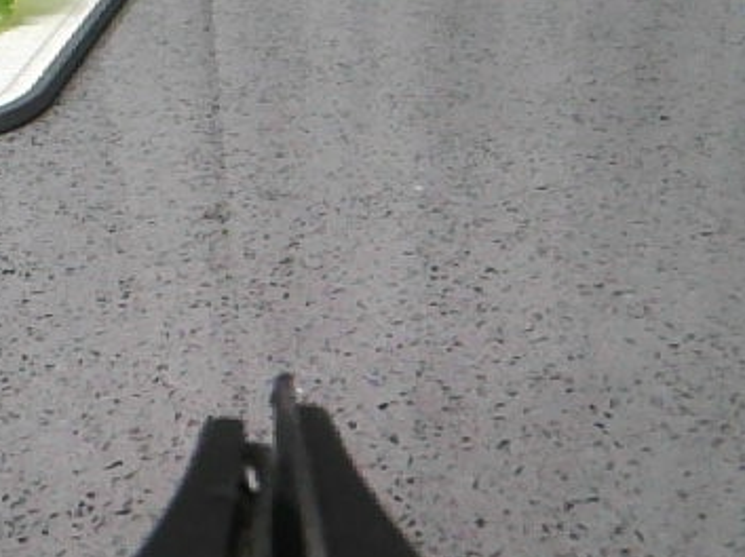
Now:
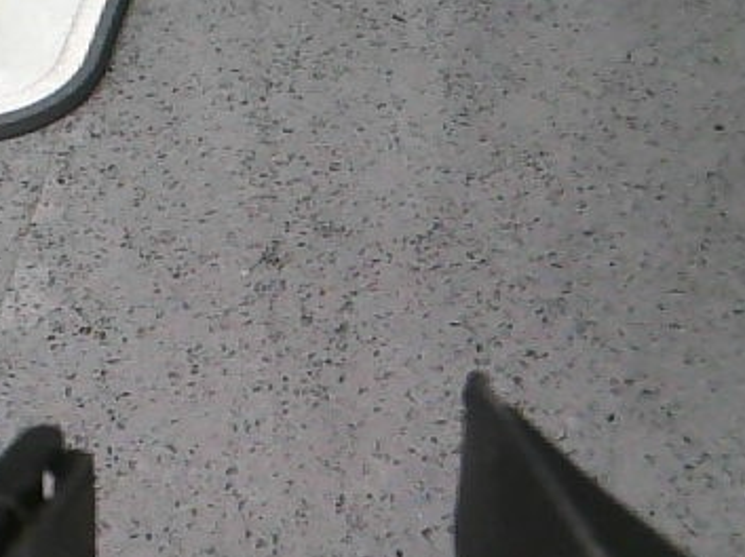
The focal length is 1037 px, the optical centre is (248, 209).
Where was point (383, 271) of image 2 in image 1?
[330, 220]
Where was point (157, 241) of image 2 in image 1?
[93, 208]
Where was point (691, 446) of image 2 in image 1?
[674, 330]
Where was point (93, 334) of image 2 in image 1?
[18, 274]
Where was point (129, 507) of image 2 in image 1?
[42, 400]
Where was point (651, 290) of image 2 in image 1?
[612, 222]
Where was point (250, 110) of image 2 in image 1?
[195, 123]
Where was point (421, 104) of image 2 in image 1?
[367, 114]
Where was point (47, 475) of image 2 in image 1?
on the gripper
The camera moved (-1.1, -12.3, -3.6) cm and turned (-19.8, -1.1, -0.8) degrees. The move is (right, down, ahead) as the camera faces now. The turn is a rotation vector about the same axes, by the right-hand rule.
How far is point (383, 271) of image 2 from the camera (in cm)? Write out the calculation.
Same point in image 1: (330, 220)
Lens distortion: small
Corrected for the turn = (330, 220) rotated by (19.8, 1.1, 0.8) degrees = (358, -151)
Parallax in y = -151 - 271 = -422 px
Pixels from centre = -151 - 209 = -360 px
Depth = (focal length · move down - pixels from centre · move ahead) / parallax = (1037 · (-12.3) - (-360) · (-3.6)) / (-422) = (-12755.1 - 1296) / (-422) = -14051.1 / (-422) = 33.3 cm
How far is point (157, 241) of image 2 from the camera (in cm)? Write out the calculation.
Same point in image 1: (93, 208)
Lens distortion: small
Corrected for the turn = (93, 208) rotated by (19.8, 1.1, 0.8) degrees = (107, -167)
Parallax in y = -167 - 241 = -408 px
Pixels from centre = -167 - 209 = -376 px
Depth = (focal length · move down - pixels from centre · move ahead) / parallax = (1037 · (-12.3) - (-376) · (-3.6)) / (-408) = (-12755.1 - 1353.6) / (-408) = -14108.7 / (-408) = 34.6 cm
